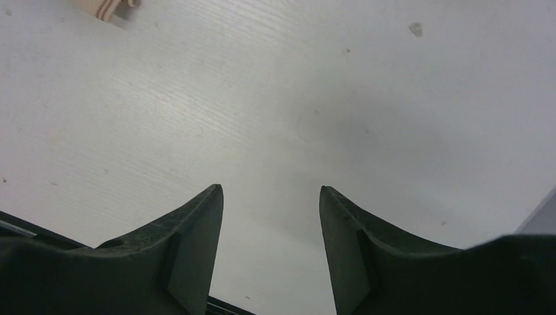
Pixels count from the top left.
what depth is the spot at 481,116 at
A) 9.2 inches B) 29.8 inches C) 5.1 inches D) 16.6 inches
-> A)
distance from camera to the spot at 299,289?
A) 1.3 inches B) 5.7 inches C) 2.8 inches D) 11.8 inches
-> D)
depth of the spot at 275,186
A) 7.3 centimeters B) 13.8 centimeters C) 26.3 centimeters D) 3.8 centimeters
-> C)
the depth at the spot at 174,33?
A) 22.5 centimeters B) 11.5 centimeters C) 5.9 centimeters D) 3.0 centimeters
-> A)
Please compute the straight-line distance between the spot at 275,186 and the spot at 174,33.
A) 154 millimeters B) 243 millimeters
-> A)
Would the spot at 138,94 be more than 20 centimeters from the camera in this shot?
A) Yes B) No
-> A)
